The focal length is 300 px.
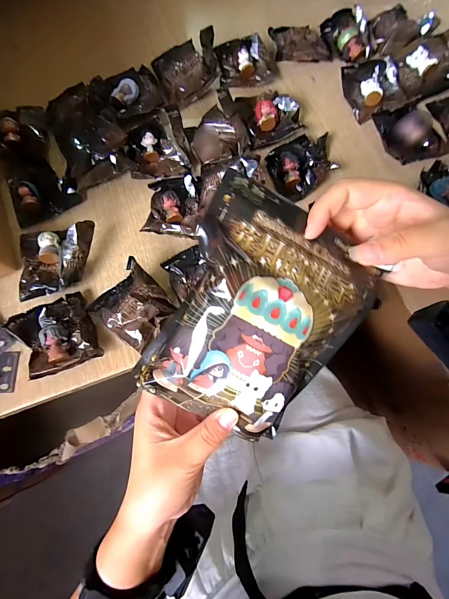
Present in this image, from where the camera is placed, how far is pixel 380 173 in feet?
1.31

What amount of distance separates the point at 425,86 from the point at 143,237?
18.22 inches

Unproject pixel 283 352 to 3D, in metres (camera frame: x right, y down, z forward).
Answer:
(0.038, 0.034, 0.191)

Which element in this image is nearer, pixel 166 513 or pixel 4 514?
pixel 166 513

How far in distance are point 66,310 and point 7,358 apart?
0.09 m

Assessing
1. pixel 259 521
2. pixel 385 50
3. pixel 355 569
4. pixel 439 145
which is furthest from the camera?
pixel 385 50

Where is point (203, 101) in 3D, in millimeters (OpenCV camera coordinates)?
(-30, -289, 435)

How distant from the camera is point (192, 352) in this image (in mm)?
191

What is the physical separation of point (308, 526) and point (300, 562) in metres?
0.04

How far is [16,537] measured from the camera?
50.64 inches

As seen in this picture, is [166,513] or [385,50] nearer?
[166,513]

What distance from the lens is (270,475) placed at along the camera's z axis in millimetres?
406

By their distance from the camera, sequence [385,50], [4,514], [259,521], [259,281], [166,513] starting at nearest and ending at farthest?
[259,281] < [166,513] < [259,521] < [385,50] < [4,514]

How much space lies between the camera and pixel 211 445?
0.660 ft

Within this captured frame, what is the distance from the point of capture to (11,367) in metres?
0.34

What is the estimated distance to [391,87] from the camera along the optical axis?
435mm

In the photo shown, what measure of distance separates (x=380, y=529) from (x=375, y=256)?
0.35 meters

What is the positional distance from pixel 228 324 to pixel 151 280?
0.18 meters

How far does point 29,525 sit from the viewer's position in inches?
52.11

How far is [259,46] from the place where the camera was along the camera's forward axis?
1.418 ft

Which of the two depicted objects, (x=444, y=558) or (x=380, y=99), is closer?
(x=380, y=99)

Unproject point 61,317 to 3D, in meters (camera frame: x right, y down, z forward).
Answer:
(-0.184, 0.021, 0.336)

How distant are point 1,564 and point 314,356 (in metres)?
1.78
